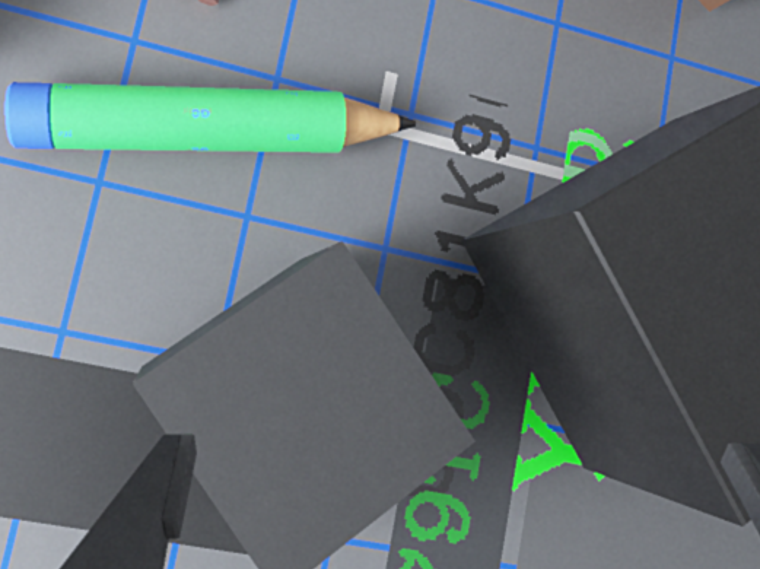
Can you confirm the box located at (725, 288) lies to the right of the end effector? Return a boolean. Answer: True
how far ahead of the gripper tips is the marker located at (190, 118) along its axis
Use mm. Answer: I'd say 111 millimeters.
Would the block located at (304, 413) remain out ahead of the end effector after it moves 20 millimeters forward? Return a boolean. Answer: True
Relative to my gripper, is the marker located at (190, 118) on the left or the right? Answer: It's left for the marker located at (190, 118).
How far should the hand move laterally to line up with the block located at (304, 413)? Use mm. Answer: Close to 25 millimeters left.
How far from the camera would you say the box located at (725, 288) is? Use mm. Answer: Maybe 174 millimeters.
What lateral correction lines the TCP up with the spot at pixel (487, 438)? Use mm. Answer: Approximately 30 millimeters right.
